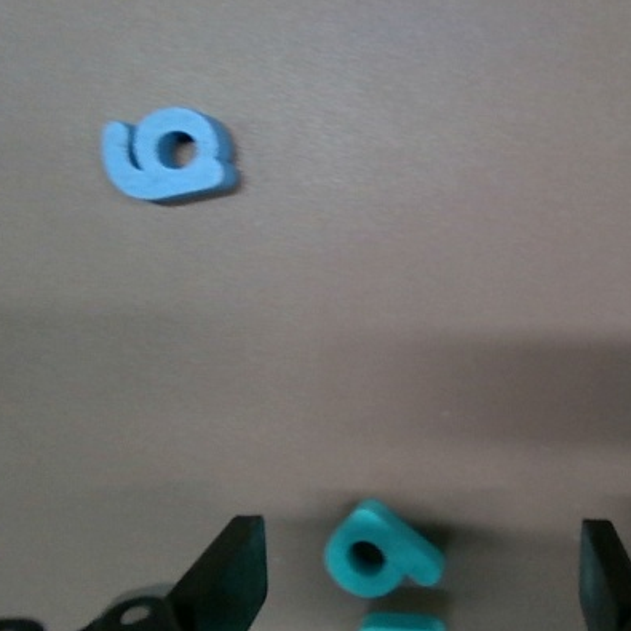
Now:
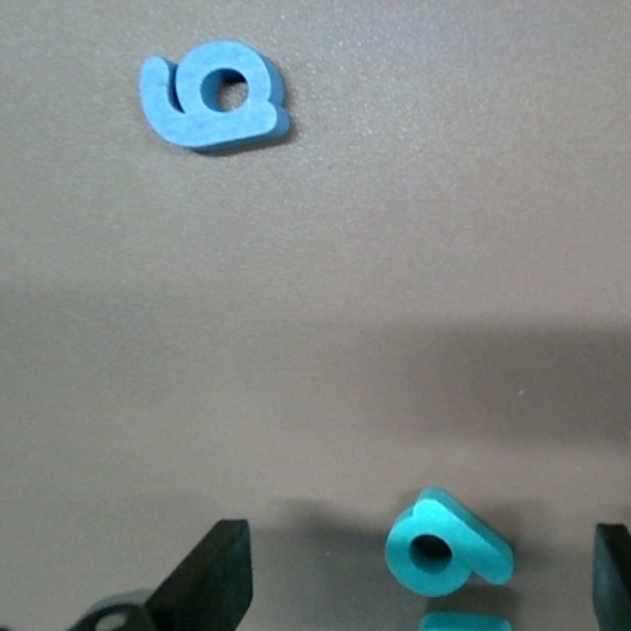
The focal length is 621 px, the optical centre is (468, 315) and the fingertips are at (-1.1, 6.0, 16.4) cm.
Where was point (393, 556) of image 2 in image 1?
[333, 561]
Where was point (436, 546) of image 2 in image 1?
[371, 552]
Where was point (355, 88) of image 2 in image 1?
[294, 145]
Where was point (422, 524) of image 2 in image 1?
[359, 532]
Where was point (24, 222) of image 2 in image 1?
[3, 265]
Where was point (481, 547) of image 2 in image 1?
[412, 552]
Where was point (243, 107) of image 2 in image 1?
[193, 164]
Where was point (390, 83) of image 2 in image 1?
[325, 140]
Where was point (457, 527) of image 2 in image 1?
[391, 535]
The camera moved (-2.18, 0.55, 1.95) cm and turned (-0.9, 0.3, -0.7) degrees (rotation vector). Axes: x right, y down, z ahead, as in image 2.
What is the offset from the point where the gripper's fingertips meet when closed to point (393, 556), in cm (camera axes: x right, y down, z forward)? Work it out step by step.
In image 1: (333, 561)
Lens distortion: small
With the camera's turn undone = (333, 561) rotated by (0.9, -0.3, 0.7) degrees = (327, 548)
Parallax in x = 327 - 393 = -66 px
Pixels from centre = 327 - 468 = -141 px
Depth = (focal length * move right - pixels from centre * move ahead) / parallax = (621 * (-2.18) - (-141) * 1.95) / (-66) = (-1353.78 - (-274.95)) / (-66) = -1078.83 / (-66) = 16.3 cm
Right of the camera = (x - centre x) * depth / focal length = (393 - 468) * 16.3 / 621 = -2.0 cm
Down from the camera = (y - centre y) * depth / focal length = (556 - 315) * 16.3 / 621 = 6.3 cm
From the fingertips = (right, down, depth) - fingertips = (-2.0, 6.3, 16.3) - (-1.1, 6.0, 16.4) = (-0.9, 0.3, -0.1) cm
Would the fingertips close on that exact spot? yes
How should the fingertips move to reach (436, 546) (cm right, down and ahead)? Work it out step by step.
In image 1: (371, 552)
Lens distortion: small
With the camera's turn undone = (371, 552) rotated by (0.9, -0.3, 0.7) degrees = (365, 540)
Parallax in x = 365 - 436 = -71 px
Pixels from centre = 365 - 468 = -103 px
Depth = (focal length * move right - pixels from centre * move ahead) / parallax = (621 * (-2.18) - (-103) * 1.95) / (-71) = (-1353.78 - (-200.85)) / (-71) = -1152.93 / (-71) = 16.2 cm
Right of the camera = (x - centre x) * depth / focal length = (436 - 468) * 16.2 / 621 = -0.8 cm
Down from the camera = (y - centre y) * depth / focal length = (546 - 315) * 16.2 / 621 = 6.0 cm
From the fingertips = (right, down, depth) - fingertips = (-0.8, 6.0, 16.2) - (-1.1, 6.0, 16.4) = (0.3, 0.0, -0.2) cm
Would the fingertips close on that exact spot? yes
